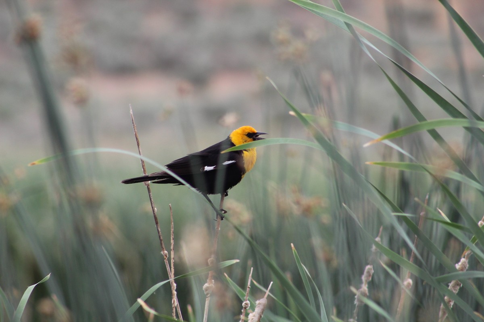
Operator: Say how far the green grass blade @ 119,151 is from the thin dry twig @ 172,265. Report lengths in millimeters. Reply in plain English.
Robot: ~266mm
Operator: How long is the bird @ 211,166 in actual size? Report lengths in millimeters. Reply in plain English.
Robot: 249mm end to end.
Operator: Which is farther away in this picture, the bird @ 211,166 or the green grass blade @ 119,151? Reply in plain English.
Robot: The more distant is the bird.
